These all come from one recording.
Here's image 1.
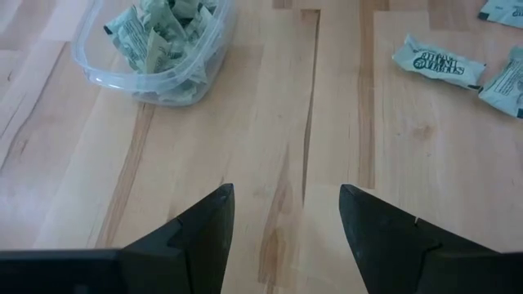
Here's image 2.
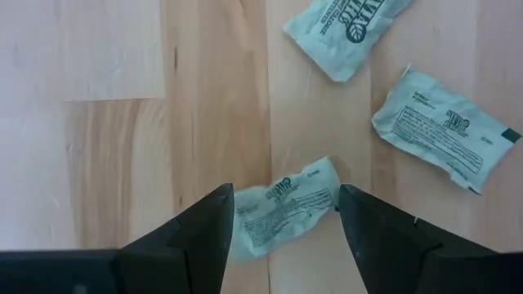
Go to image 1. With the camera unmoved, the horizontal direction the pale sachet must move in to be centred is left.
